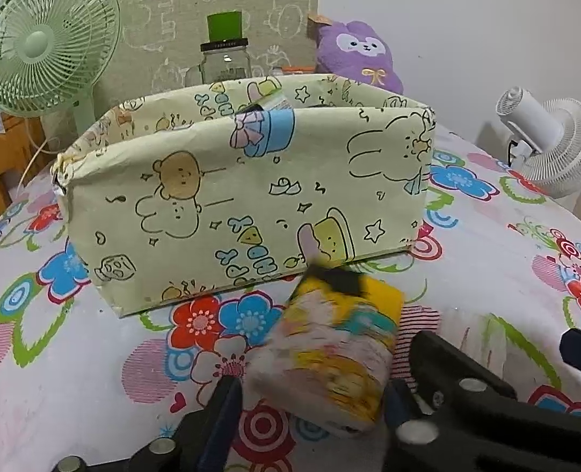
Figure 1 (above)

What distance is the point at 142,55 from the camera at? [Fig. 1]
50.4 centimetres
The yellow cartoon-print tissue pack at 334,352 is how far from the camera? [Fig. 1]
11.3 centimetres
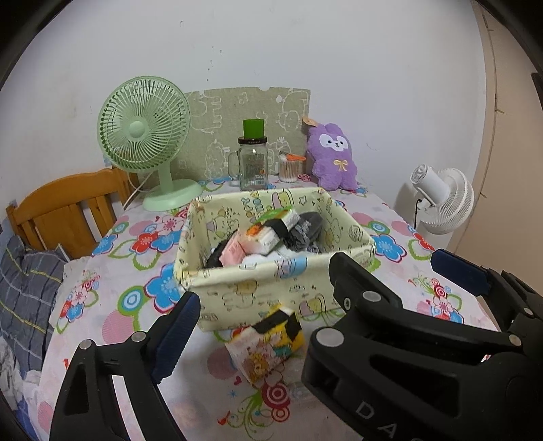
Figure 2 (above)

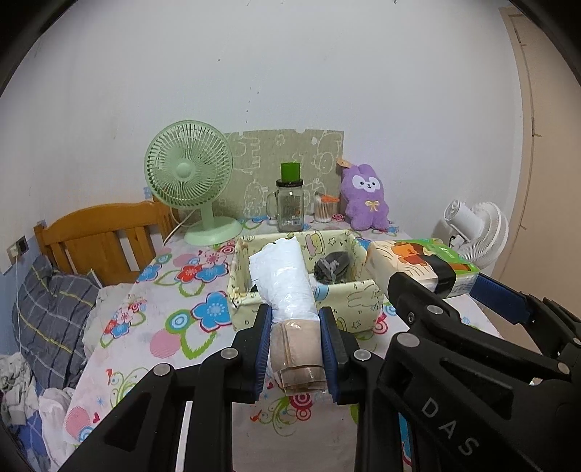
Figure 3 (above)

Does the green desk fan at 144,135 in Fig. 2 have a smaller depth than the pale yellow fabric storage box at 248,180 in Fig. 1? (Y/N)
N
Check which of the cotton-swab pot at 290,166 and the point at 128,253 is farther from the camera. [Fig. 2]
the cotton-swab pot at 290,166
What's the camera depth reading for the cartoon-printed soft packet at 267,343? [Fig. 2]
16.8 centimetres
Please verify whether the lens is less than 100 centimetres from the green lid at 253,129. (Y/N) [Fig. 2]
Y
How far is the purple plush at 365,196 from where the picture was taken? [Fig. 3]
60.4 centimetres
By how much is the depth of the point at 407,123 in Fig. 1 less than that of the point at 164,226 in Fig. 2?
24.3 centimetres
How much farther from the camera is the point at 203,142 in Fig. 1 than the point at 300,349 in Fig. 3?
3.5 centimetres
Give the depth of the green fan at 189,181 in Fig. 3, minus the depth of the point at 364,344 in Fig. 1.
31.6 centimetres
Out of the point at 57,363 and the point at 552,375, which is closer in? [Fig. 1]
the point at 552,375
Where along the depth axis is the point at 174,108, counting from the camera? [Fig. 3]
51.8 centimetres
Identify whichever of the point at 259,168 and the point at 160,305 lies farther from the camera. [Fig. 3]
the point at 259,168
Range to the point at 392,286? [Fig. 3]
11.3 centimetres
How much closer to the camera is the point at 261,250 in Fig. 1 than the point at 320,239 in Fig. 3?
20.6 centimetres
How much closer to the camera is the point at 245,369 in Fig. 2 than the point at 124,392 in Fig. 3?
3.9 centimetres
